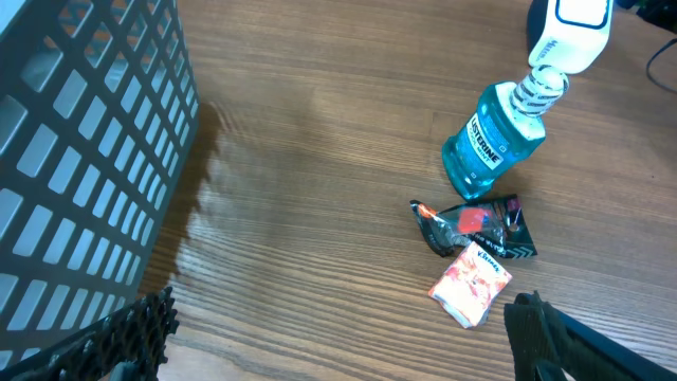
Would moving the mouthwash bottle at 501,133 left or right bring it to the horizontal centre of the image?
left

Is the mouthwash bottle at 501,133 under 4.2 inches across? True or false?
true

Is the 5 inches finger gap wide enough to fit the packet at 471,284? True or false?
true

